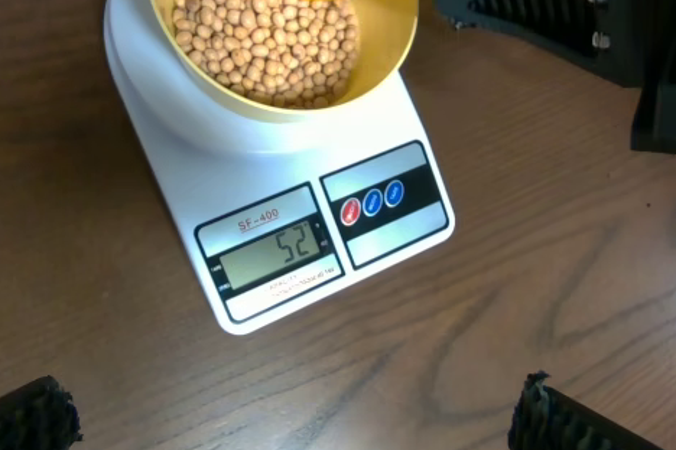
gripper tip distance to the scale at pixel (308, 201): 0.17 meters.
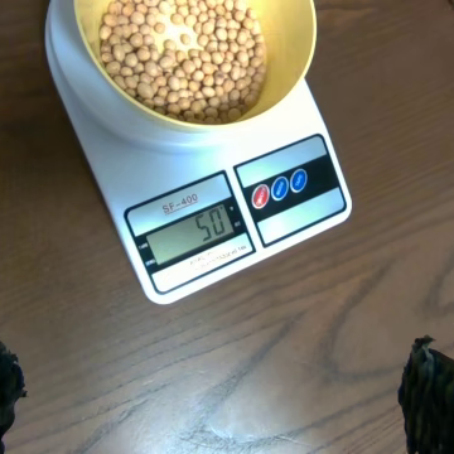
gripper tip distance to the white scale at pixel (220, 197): 0.17 meters.
